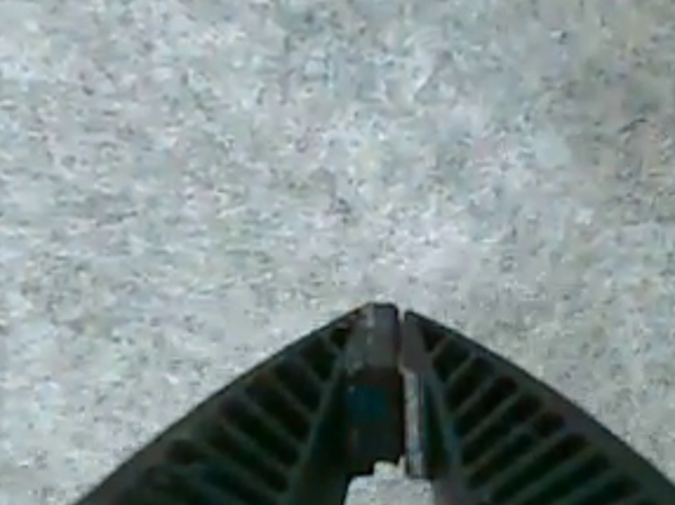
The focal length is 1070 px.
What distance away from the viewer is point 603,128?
16.0 centimetres

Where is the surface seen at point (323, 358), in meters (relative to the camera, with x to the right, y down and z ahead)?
(-0.002, 0.012, 0.123)

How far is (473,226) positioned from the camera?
6.70 inches

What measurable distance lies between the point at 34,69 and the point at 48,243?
30mm

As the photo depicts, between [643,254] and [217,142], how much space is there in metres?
0.07

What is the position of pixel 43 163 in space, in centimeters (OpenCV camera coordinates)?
(-4.6, -1.4, 17.3)

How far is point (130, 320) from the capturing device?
0.609 feet

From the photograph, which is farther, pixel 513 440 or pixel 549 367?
pixel 549 367

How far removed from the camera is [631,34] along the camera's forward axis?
15.2 centimetres

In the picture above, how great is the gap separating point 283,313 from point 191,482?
83 millimetres

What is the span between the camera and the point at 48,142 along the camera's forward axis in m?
0.17

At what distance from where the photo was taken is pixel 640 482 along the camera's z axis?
0.10m

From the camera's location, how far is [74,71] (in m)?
0.17

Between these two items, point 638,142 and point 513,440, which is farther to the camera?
point 638,142

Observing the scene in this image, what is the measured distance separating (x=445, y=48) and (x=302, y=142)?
0.089 feet

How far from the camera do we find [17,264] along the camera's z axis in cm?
18.2

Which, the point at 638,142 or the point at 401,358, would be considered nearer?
the point at 401,358

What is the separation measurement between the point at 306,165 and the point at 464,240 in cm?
2.8

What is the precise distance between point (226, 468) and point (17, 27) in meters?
0.09

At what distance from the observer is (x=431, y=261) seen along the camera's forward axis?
17.4cm

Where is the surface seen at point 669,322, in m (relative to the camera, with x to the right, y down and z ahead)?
(0.055, 0.012, 0.176)
